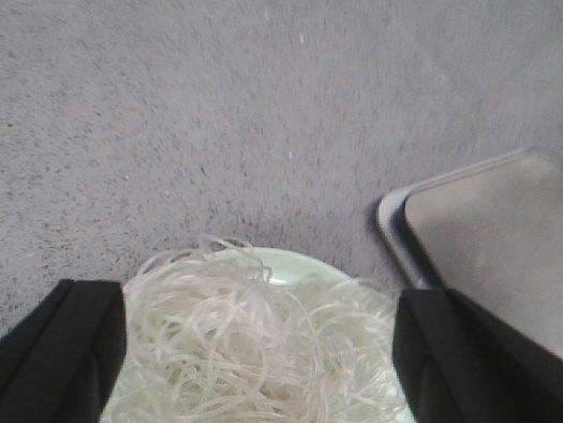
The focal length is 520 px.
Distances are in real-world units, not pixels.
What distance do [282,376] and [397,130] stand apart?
0.756ft

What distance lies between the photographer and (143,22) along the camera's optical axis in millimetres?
413

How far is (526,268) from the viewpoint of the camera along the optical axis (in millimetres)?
324

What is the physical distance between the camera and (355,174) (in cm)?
37.9

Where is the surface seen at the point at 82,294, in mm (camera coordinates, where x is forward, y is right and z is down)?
(99, -37, 16)

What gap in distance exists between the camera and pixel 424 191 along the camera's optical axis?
1.100 feet

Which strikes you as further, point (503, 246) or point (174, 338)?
point (503, 246)

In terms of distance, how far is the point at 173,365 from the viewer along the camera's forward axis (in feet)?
0.777

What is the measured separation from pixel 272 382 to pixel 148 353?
0.058 metres

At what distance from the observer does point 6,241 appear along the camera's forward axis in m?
0.312

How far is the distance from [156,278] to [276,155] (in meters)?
0.141

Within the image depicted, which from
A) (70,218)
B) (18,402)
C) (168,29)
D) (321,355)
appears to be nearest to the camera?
(18,402)

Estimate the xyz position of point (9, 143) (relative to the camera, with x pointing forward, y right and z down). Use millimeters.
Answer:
(342, -179, -45)

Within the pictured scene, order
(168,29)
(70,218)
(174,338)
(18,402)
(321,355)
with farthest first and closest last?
(168,29)
(70,218)
(321,355)
(174,338)
(18,402)

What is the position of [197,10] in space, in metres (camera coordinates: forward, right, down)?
(0.430, -0.069, -0.166)

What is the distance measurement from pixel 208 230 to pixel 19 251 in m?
0.112

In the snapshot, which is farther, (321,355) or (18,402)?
(321,355)

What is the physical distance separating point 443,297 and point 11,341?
0.078m

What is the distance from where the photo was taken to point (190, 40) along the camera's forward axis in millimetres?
413

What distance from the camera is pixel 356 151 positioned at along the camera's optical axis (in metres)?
0.389

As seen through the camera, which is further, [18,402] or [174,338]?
[174,338]

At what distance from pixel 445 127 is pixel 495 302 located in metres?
0.160

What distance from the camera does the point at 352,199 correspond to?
1.206 ft
